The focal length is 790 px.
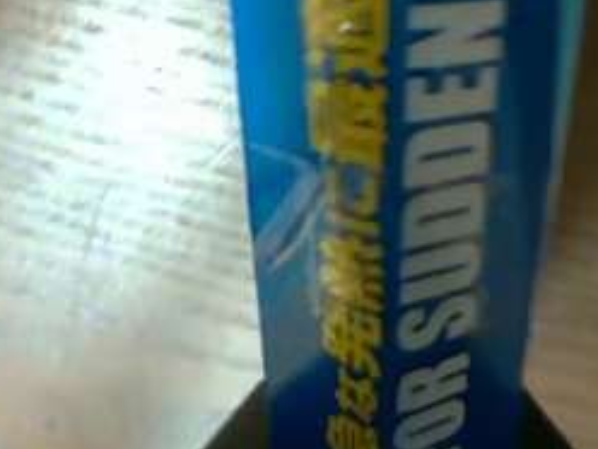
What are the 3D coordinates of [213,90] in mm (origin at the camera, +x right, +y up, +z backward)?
(-18, 29, -170)

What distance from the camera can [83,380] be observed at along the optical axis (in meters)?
0.228

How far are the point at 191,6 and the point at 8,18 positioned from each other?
4.1cm

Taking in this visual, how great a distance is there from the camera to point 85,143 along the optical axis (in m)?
0.185

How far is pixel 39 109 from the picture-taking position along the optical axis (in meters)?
0.182

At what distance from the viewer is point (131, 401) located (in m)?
0.229

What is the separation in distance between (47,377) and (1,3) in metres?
0.108

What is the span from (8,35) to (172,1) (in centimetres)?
3.9

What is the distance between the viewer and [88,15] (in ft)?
0.546

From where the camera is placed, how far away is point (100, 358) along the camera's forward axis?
22.2cm

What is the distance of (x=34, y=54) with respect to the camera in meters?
0.174

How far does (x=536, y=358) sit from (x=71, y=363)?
0.125m

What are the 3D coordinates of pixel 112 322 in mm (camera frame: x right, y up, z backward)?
(-48, -25, -214)

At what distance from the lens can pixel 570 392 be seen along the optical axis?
19.5 centimetres

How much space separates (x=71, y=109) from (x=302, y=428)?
0.437ft

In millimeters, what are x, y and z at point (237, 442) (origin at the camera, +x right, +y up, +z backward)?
(-5, -20, -77)

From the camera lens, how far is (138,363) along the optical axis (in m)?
0.220
